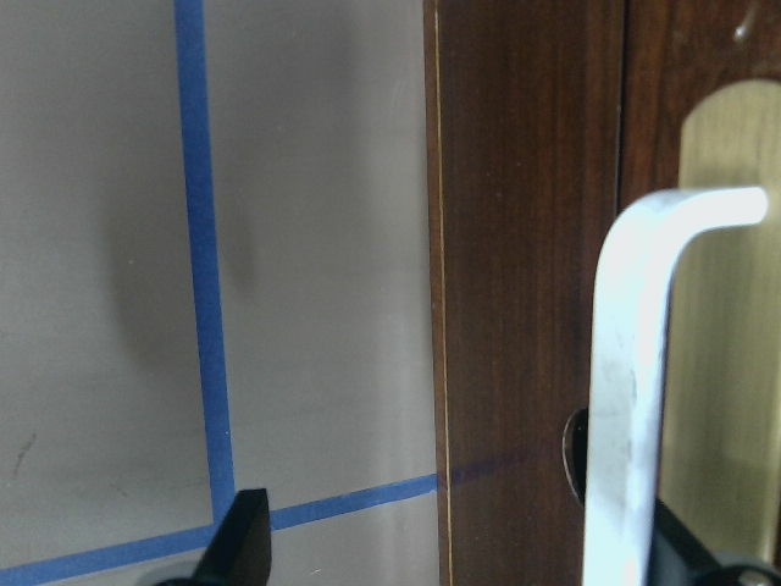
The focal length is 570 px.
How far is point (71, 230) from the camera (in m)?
0.206
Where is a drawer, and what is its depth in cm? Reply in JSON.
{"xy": [660, 49], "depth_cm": 14.5}
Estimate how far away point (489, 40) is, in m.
0.205
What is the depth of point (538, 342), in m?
0.202
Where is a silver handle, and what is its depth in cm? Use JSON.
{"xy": [630, 366], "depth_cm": 10.6}
